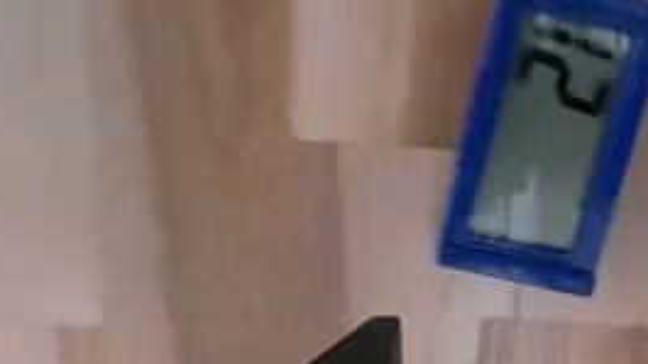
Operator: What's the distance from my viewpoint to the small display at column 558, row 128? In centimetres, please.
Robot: 15.6
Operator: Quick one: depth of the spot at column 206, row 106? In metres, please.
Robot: 0.178
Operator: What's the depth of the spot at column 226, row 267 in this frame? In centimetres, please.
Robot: 18.5
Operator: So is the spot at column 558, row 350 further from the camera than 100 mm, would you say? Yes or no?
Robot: Yes
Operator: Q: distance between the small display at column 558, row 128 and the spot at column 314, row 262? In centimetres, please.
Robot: 6.3
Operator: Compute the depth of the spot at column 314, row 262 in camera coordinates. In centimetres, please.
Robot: 18.2
